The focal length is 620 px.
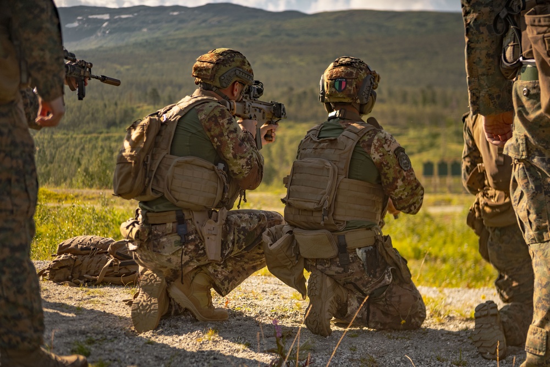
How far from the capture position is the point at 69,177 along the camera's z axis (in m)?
8.85

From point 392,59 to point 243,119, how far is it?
239 ft

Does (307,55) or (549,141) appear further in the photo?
(307,55)

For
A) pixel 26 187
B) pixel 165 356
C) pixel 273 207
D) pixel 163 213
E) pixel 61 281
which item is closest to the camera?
pixel 26 187

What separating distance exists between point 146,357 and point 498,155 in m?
2.99

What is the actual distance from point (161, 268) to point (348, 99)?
2040 mm

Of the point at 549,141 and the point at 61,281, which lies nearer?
the point at 549,141

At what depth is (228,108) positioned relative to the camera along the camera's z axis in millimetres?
5203

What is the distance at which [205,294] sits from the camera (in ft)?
16.4

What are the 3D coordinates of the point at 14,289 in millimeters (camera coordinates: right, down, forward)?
(-1329, 542, 3189)

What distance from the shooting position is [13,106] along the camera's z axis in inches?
130

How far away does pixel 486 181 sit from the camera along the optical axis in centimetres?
515

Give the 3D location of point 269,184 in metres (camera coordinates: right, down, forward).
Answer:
(-0.20, 0.04, 23.72)

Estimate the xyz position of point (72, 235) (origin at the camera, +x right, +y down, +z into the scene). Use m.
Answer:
(-2.39, 0.61, 7.38)

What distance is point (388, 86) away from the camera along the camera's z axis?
67125 millimetres

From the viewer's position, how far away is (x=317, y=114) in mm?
51406

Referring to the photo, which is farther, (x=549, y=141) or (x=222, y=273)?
(x=222, y=273)

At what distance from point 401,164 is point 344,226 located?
664 millimetres

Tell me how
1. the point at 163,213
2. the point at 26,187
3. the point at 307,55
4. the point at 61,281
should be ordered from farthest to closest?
the point at 307,55
the point at 61,281
the point at 163,213
the point at 26,187

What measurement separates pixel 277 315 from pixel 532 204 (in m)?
2.57

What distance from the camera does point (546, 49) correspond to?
325cm

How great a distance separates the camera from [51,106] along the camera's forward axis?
3.38 metres

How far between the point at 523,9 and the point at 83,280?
14.4 ft
